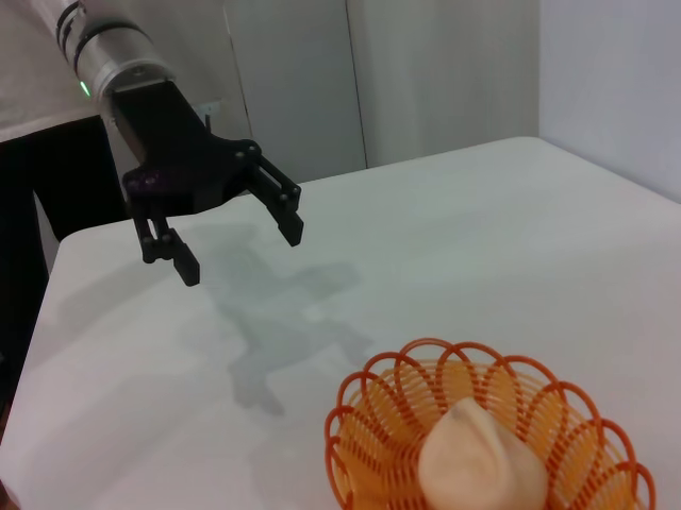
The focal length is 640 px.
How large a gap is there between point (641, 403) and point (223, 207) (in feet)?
1.678

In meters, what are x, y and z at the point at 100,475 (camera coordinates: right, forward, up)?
(-0.152, 0.400, -0.134)

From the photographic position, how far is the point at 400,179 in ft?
2.601

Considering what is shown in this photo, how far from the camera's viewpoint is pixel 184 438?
16.57 inches

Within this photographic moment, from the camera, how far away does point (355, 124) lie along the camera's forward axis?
6.331 feet

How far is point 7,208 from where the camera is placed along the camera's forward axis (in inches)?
50.85

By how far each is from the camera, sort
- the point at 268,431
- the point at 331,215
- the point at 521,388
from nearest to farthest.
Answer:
the point at 521,388
the point at 268,431
the point at 331,215

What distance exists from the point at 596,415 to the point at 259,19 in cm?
162.8

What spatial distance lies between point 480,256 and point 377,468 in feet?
1.000

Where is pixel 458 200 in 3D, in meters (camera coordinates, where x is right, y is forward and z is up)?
(0.123, 0.719, 0.063)

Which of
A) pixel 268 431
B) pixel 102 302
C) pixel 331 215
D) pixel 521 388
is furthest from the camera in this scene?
pixel 331 215

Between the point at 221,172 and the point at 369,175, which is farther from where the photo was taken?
the point at 369,175

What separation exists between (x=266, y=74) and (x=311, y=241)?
1250mm

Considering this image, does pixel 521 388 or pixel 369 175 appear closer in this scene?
pixel 521 388

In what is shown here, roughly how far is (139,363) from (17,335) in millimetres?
1116

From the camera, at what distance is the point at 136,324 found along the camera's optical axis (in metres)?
0.553

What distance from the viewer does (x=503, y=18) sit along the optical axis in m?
1.038

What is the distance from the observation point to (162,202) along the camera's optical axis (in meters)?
0.388

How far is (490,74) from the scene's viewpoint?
3.663 feet

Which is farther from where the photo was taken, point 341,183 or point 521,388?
point 341,183

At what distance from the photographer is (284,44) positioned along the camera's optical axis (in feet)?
5.817

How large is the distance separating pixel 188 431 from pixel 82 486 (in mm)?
69

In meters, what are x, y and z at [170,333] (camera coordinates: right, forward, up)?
(-0.147, 0.535, -0.063)
